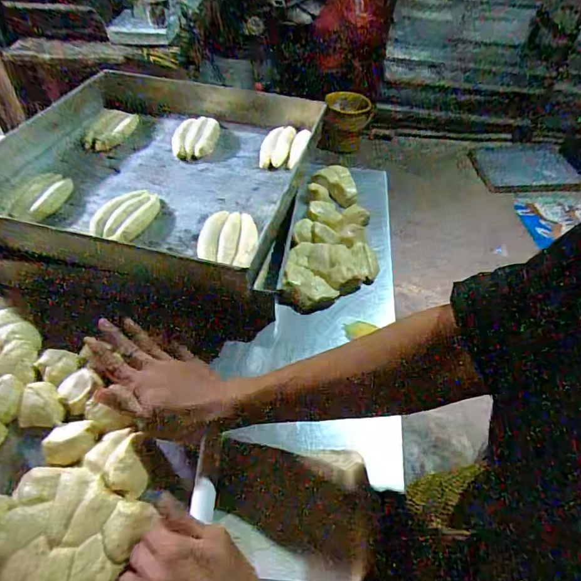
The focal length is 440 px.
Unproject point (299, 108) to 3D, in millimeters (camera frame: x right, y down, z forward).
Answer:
(17, -345, 825)

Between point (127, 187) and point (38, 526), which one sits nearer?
point (38, 526)

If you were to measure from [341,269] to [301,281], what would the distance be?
0.065 m

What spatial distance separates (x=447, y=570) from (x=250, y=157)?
2.129 feet

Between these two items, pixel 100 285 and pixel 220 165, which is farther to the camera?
pixel 220 165

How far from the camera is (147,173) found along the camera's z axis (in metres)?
0.721

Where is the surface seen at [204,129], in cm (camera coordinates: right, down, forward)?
(-15.5, -28.9, 78.0)

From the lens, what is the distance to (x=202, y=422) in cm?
43.2

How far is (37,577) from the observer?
1.206 feet

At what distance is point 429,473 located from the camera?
1.294ft

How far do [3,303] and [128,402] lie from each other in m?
0.247

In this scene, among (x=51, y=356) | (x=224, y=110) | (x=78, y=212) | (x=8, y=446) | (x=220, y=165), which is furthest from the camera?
(x=224, y=110)

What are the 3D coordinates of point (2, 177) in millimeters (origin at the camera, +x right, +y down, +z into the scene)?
(-431, -169, 651)

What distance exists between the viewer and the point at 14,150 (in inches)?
27.16

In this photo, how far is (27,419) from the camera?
18.69 inches

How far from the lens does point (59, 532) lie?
0.384 metres

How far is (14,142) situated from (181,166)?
262 millimetres

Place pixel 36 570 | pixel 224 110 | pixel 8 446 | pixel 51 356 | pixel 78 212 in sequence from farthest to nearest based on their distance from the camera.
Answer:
pixel 224 110 → pixel 78 212 → pixel 51 356 → pixel 8 446 → pixel 36 570

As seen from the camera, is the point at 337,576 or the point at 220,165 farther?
the point at 220,165

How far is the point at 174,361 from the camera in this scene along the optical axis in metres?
0.491

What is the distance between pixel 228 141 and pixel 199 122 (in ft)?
0.204

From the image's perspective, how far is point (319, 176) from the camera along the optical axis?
0.786 metres

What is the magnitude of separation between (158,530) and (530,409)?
0.327 meters
